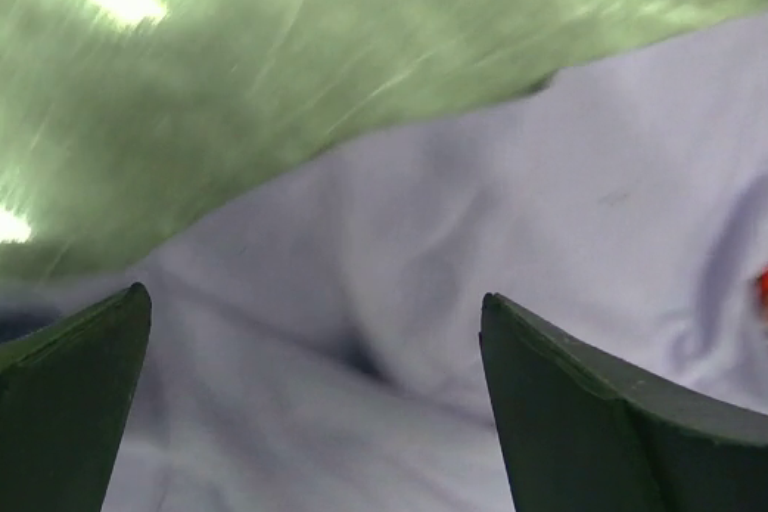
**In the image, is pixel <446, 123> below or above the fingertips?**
Above.

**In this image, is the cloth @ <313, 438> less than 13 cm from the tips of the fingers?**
Yes.

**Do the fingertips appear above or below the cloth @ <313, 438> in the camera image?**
Above.

